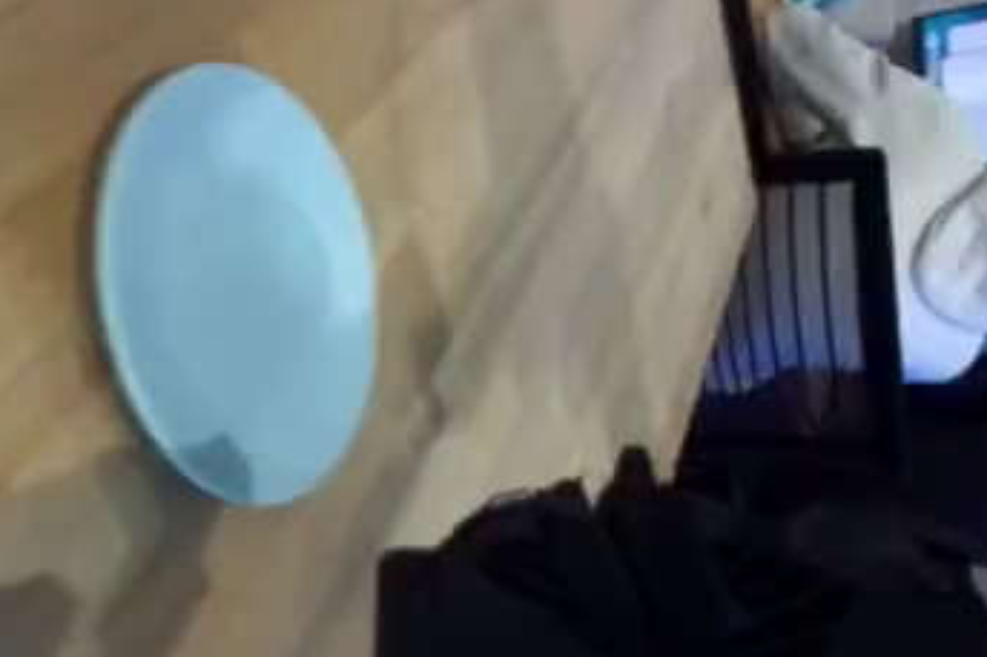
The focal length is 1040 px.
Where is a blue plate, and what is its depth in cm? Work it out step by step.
Position in the image: (230, 228)
Edges: (226, 63), (246, 502)
Span in the image = √((246 − 226)² + (502 − 63)²) = 439 px
Real span ≈ 11.3 cm
Depth = focal length × real span / span in the image = 1040 × 11.3 / 439 = 26.8 cm
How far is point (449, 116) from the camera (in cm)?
39.1
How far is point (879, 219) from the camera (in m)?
1.248
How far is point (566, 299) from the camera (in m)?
0.488
